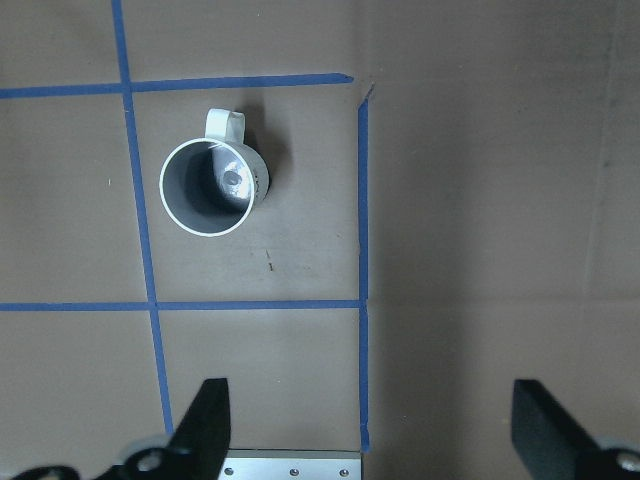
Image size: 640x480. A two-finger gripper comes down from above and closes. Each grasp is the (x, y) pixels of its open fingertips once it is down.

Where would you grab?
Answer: [[212, 153], [220, 128]]

